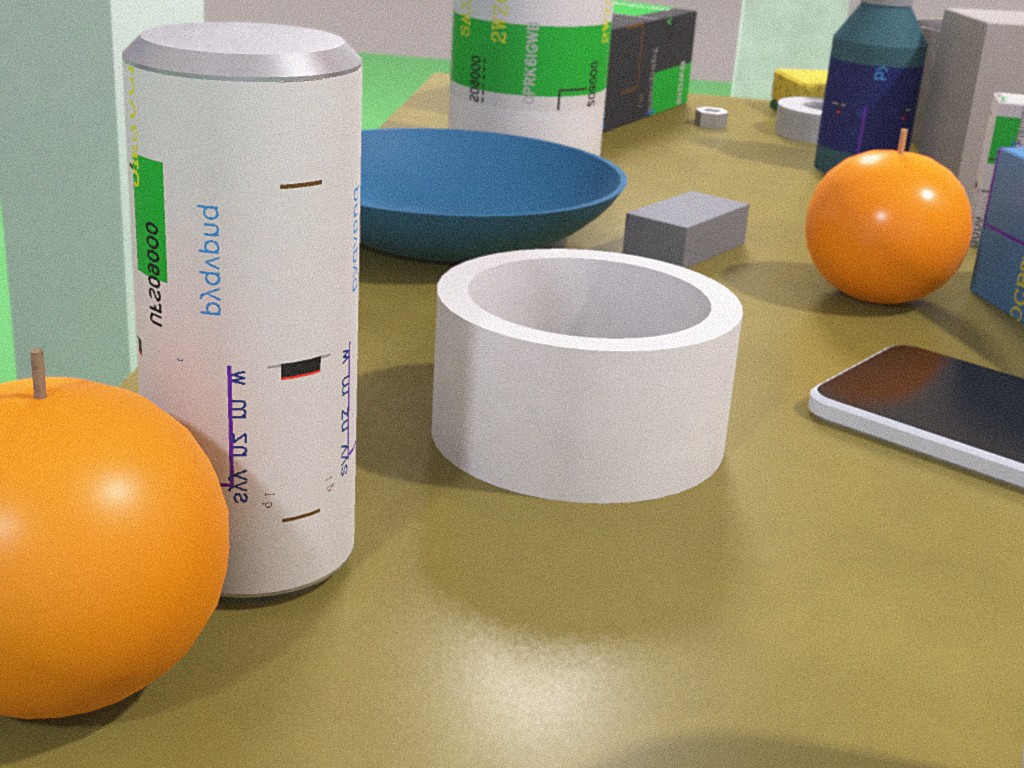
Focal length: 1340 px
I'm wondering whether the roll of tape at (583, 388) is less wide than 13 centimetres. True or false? True.
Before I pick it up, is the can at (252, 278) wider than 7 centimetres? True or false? False.
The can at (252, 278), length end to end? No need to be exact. 14 centimetres.
